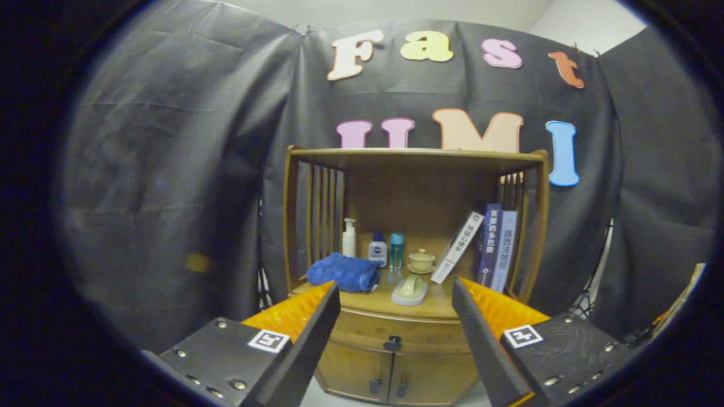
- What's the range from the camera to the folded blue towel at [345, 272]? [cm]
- 54.3 cm.
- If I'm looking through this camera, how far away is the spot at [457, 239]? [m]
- 0.550 m.
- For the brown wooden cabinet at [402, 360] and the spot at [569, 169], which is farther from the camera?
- The spot at [569, 169].
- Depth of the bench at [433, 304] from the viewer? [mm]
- 464 mm.
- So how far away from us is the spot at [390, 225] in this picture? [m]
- 0.780 m.
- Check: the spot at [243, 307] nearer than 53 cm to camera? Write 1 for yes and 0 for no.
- 0
